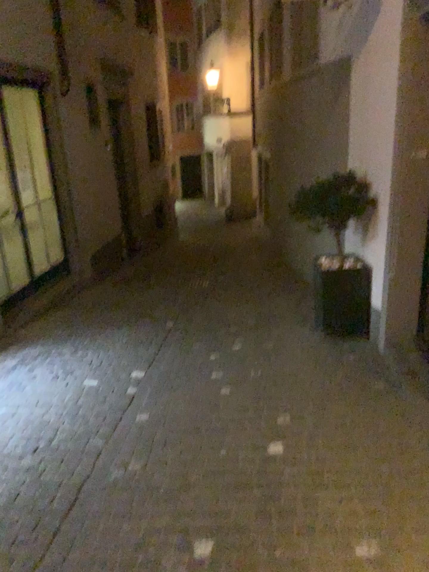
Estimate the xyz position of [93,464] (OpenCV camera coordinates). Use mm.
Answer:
(-692, 1070, 2748)

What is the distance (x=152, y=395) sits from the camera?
366 centimetres

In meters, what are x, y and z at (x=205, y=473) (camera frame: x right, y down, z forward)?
(-0.04, 1.05, 2.58)

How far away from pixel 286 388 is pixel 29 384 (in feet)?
6.53

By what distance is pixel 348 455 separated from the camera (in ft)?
8.91

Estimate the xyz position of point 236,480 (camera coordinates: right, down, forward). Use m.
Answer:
(0.12, 1.06, 2.50)

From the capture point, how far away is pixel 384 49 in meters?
3.57

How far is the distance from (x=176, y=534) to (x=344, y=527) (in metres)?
0.75

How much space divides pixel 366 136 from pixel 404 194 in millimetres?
891

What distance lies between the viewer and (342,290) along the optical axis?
14.1 feet

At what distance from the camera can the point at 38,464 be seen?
2.74 meters

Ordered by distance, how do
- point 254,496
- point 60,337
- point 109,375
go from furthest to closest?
point 60,337
point 109,375
point 254,496

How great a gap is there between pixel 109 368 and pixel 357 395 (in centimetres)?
199

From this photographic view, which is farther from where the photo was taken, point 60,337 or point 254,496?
point 60,337

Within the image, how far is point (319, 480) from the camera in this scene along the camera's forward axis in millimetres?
2484

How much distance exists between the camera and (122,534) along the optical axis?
2172mm

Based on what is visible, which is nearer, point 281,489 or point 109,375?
point 281,489

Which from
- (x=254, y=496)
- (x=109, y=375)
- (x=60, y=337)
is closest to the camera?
(x=254, y=496)

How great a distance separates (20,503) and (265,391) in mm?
1879

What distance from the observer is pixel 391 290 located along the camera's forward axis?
3.62m

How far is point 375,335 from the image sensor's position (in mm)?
3848

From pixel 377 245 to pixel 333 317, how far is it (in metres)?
0.92
